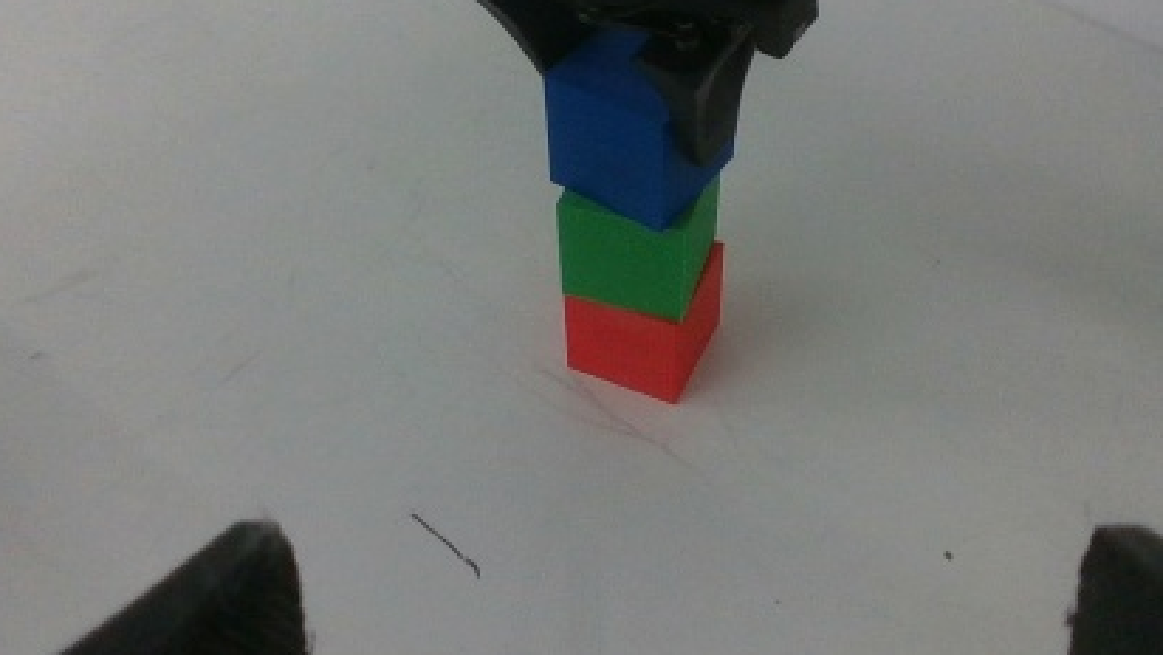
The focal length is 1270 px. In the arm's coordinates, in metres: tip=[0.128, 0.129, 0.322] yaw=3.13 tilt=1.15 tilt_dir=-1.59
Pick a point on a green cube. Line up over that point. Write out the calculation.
Green cube: at (633, 266)
Spot straight below the gripper: below the picture
Gap right in the picture ≈ -0.001 m
Gap up in the picture ≈ 0.272 m
Picture right, in the arm's axes = (cos(yaw), sin(yaw)) = (cos(3.13), sin(3.13)) = (-1.000, 0.012)
Picture up, in the arm's axes = (-sin(yaw), cos(yaw)) = (-0.012, -1.000)
Move = gap right * picture right + gap up * picture up = -0.001 * (-1.000, 0.012) + 0.272 * (-0.012, -1.000) = (-0.002, -0.272) m
Target = tip + move = (0.128, 0.129) + (-0.002, -0.272) = (0.126, -0.143) m
Distance to move = sqrt((-0.002)^2 + (-0.272)^2) = 0.272 m
Lined up to begin with (within 0.02 m)? 0.272 >= 0.02, so no
